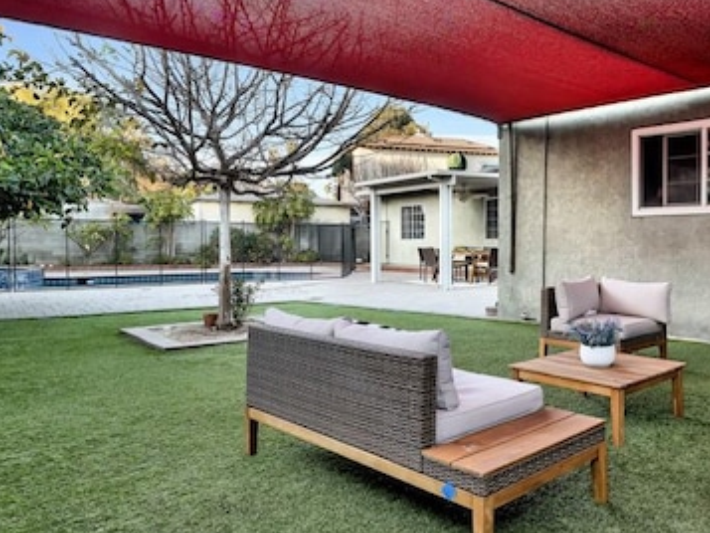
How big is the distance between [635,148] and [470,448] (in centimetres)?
600

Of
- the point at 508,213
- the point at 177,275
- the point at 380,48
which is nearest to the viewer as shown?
the point at 380,48

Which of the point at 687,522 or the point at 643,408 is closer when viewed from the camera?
the point at 687,522

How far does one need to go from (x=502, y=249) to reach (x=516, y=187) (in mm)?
924

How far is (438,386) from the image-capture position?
2653 millimetres

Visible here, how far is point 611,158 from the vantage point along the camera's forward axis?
7.55 m

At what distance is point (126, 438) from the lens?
4.12 meters

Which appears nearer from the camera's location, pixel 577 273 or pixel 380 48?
pixel 380 48

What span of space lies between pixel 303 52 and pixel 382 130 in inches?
138

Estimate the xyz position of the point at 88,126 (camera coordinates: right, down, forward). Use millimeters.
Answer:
(-3551, -1938, 9375)

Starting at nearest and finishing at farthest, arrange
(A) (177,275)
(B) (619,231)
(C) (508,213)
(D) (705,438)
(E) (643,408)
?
1. (D) (705,438)
2. (E) (643,408)
3. (B) (619,231)
4. (C) (508,213)
5. (A) (177,275)

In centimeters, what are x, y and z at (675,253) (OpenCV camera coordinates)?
(377, -15, 694)

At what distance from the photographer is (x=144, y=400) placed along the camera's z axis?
16.5ft

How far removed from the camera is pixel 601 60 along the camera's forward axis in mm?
5435

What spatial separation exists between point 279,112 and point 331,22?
11.7 ft

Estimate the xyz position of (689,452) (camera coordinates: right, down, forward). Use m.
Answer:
(1.86, 1.04, 3.30)

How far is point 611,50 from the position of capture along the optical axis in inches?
201

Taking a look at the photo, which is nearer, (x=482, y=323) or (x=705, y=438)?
(x=705, y=438)

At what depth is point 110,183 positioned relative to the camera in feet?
32.4

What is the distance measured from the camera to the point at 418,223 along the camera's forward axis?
1874 cm

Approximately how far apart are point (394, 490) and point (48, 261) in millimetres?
19601

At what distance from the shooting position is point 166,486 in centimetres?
330

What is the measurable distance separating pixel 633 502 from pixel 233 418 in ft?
8.69
